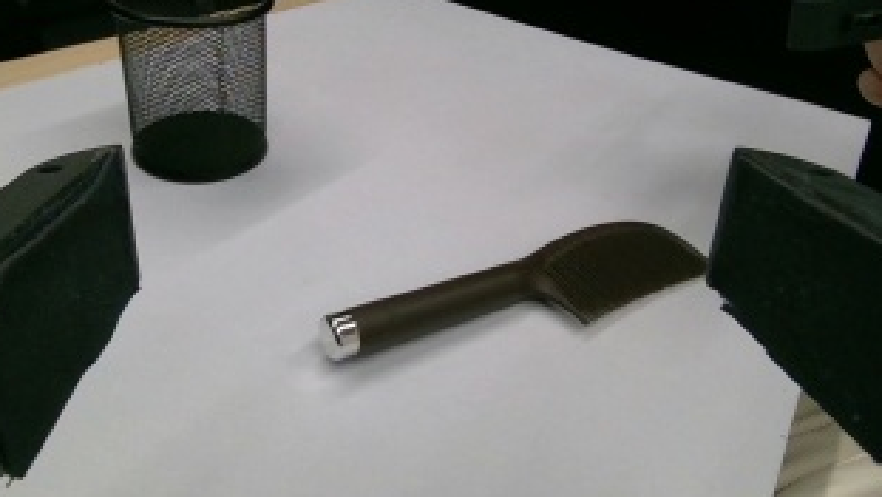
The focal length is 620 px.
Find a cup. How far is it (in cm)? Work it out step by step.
Location: (205, 126)
Edges: (126, 76), (265, 76)
Size in the image = 265 − 126 = 139 px
Actual size ≈ 7.5 cm
Depth = focal length × actual size ÷ size in the image = 620 × 7.5 ÷ 139 = 33.5 cm
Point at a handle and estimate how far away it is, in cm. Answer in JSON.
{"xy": [384, 322], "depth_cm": 25.4}
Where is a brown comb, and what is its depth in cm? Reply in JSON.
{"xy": [613, 262], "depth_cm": 32.0}
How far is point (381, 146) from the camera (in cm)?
41.7
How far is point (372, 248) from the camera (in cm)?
32.3
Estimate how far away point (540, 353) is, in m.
0.27
